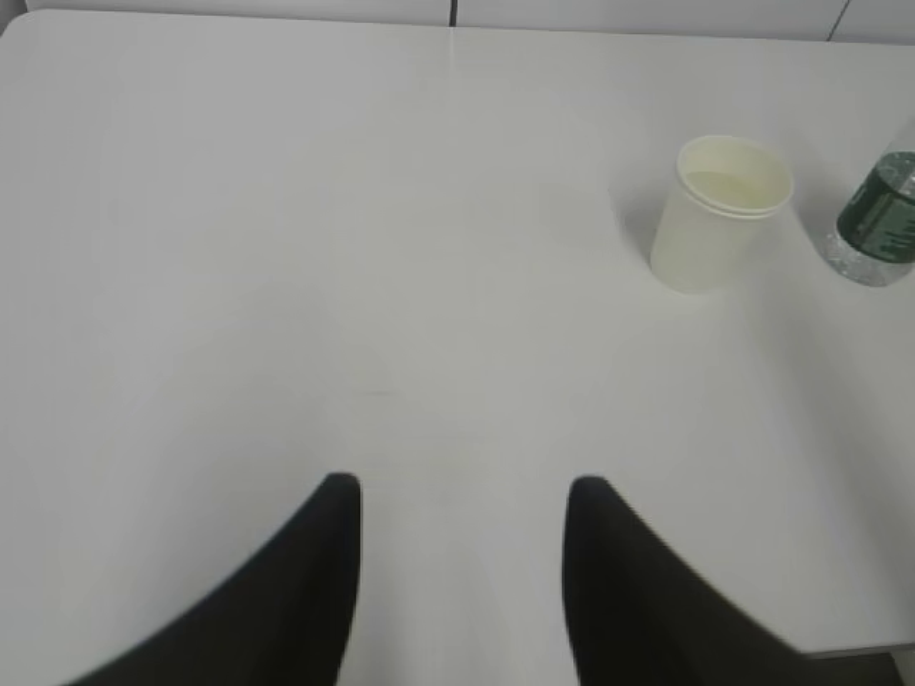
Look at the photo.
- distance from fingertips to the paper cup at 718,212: 340 mm
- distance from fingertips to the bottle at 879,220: 448 mm
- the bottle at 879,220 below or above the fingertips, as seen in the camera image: above
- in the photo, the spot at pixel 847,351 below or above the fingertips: above
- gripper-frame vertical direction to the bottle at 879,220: down
